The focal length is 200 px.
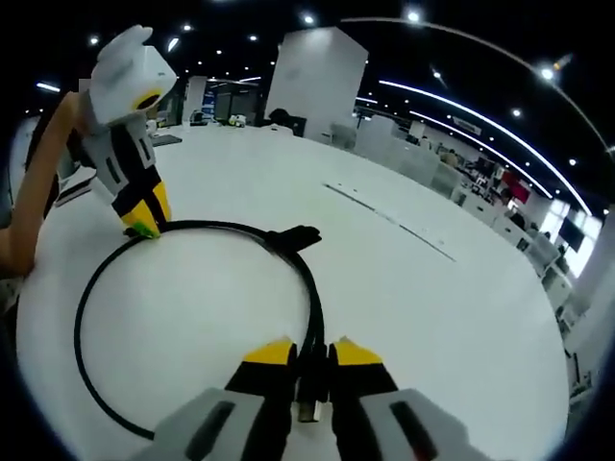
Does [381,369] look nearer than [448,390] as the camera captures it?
Yes

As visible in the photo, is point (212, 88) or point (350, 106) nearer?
point (350, 106)

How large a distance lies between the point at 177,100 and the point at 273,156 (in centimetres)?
596.7

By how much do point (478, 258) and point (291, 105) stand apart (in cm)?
317.6

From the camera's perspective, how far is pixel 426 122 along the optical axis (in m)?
4.22

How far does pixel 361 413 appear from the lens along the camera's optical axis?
0.04 meters

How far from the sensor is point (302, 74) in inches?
88.68

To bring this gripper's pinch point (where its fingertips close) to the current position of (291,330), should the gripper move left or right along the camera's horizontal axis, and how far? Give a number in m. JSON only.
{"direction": "left", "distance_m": 0.024}

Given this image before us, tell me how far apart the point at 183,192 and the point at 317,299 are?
257mm

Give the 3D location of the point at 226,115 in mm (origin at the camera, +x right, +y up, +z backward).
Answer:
(-2276, 3480, -4338)

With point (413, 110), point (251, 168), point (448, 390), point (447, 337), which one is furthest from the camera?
point (413, 110)

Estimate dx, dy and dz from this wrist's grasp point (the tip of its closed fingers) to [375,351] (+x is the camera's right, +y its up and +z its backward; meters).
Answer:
(0.036, -0.024, 0.000)

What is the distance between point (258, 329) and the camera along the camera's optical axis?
0.13 metres

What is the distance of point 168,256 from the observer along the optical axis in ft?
0.51

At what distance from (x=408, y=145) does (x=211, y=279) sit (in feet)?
3.45

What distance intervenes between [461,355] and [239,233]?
259mm

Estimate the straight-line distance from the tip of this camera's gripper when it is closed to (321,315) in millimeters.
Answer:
13

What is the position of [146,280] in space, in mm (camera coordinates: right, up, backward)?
(-137, -31, -126)

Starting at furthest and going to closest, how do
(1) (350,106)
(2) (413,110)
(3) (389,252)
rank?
(2) (413,110) > (1) (350,106) > (3) (389,252)

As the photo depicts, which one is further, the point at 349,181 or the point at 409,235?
the point at 349,181

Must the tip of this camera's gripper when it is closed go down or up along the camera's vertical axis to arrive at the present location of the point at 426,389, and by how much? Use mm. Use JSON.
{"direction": "down", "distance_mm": 52}

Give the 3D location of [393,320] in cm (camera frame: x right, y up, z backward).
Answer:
(7.2, -6.6, -15.6)

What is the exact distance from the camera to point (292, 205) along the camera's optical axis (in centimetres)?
29.1

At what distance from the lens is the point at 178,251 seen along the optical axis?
0.16m

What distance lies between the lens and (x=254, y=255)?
0.609ft

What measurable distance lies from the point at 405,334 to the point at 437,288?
0.10m

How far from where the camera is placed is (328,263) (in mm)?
200
